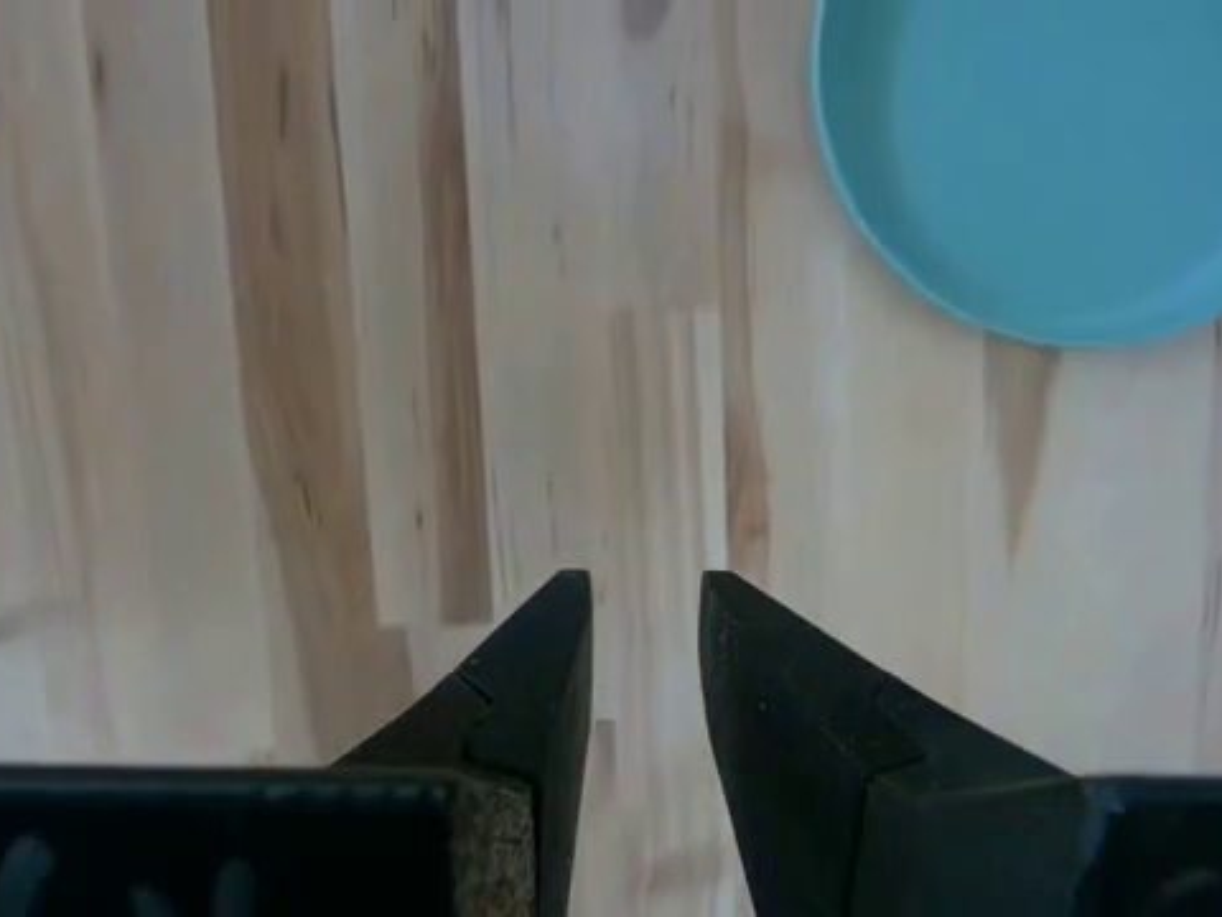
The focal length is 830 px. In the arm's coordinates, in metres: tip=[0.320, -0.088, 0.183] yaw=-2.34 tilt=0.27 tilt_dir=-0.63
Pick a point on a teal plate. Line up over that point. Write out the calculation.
Teal plate: at (1098, 154)
Where the gripper would land: (630, 475)
Offset right in the picture ≈ 0.164 m
Offset up in the picture ≈ 0.114 m
Picture right, in the arm's axes = (cos(yaw), sin(yaw)) = (cos(-2.34), sin(-2.34)) = (-0.696, -0.718)
Picture up, in the arm's axes = (-sin(yaw), cos(yaw)) = (0.718, -0.696)
Move = offset right × picture right + offset up × picture up = 0.164 × (-0.696, -0.718) + 0.114 × (0.718, -0.696) = (-0.032, -0.197) m
New position = tip + move = (0.320, -0.088) + (-0.032, -0.197) = (0.288, -0.285) m
Length of the move = √((-0.032)² + (-0.197)²) = 0.200 m
Already lined up (within 0.02 m)? 0.200 ≥ 0.02, so no
